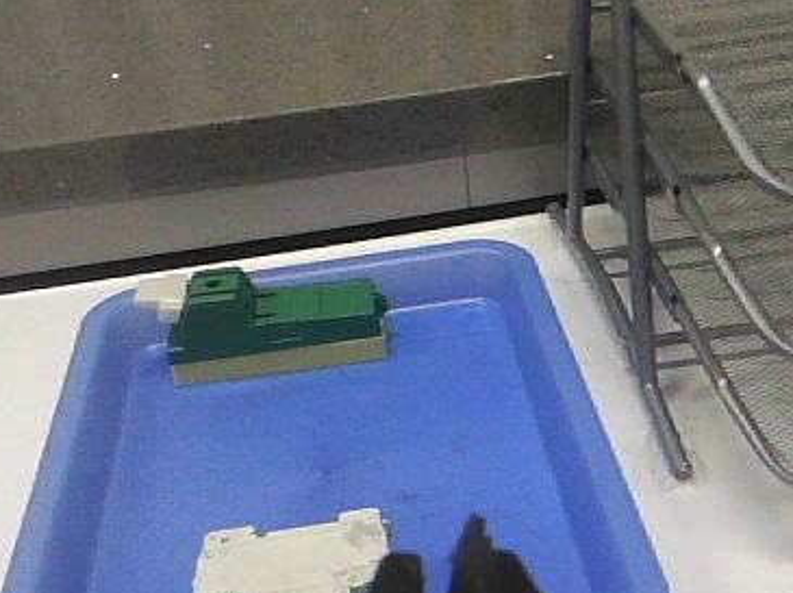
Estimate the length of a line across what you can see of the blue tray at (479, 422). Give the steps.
True size ≈ 25.8 cm
Edge pixels: (17, 540), (605, 436)
Apparent size = √((605 - 17)² + (540 - 436)²) = 597 px
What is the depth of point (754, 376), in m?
0.546
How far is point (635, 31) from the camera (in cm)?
47.1
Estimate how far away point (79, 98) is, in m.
0.711
